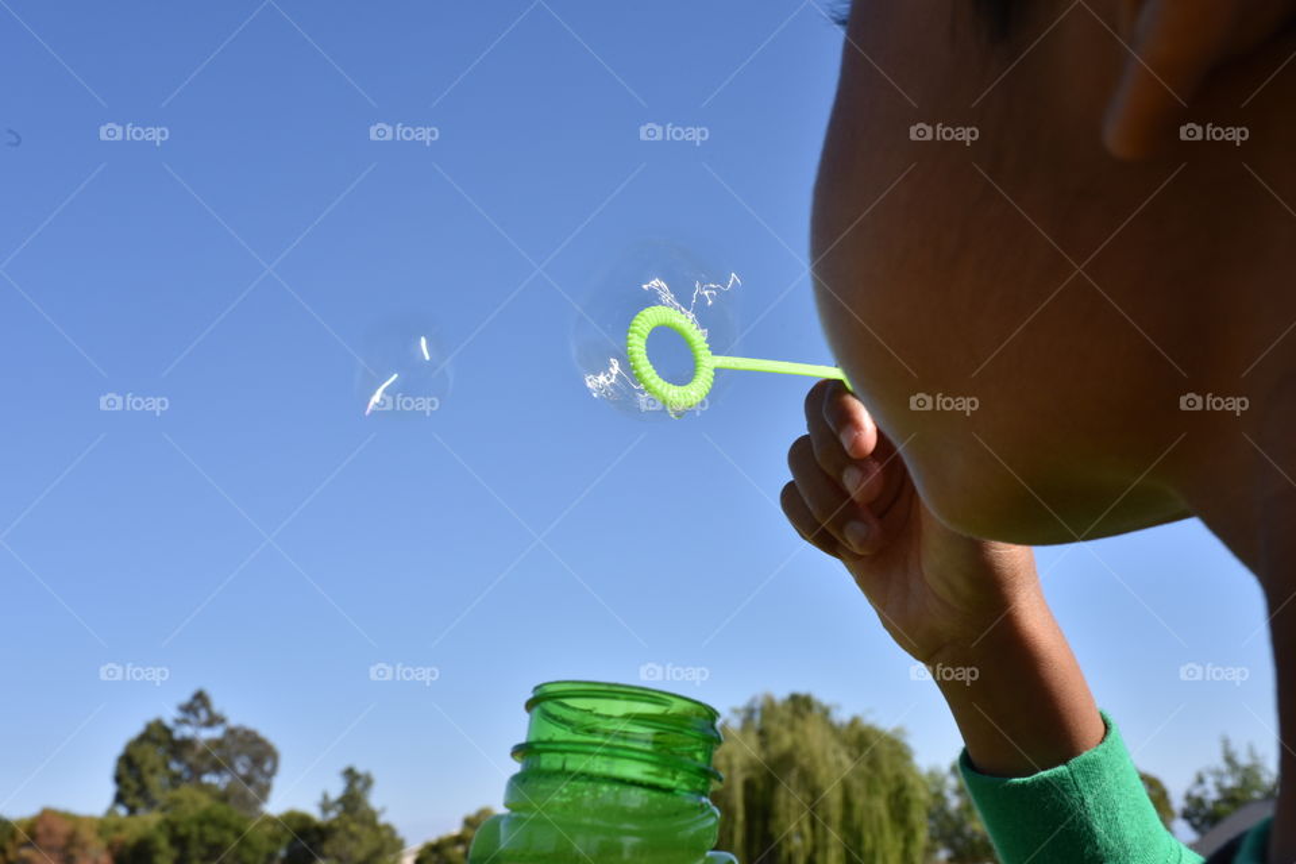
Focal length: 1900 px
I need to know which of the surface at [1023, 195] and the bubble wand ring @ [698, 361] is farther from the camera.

the bubble wand ring @ [698, 361]

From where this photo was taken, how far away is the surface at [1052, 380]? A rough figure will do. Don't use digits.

thirty-three centimetres

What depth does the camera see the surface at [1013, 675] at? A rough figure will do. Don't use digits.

forty-eight centimetres

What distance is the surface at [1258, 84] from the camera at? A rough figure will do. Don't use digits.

thirty-one centimetres

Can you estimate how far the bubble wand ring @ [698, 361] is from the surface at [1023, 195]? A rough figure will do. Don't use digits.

twenty-seven centimetres

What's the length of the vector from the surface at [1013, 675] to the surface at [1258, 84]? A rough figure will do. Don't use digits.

twenty-one centimetres

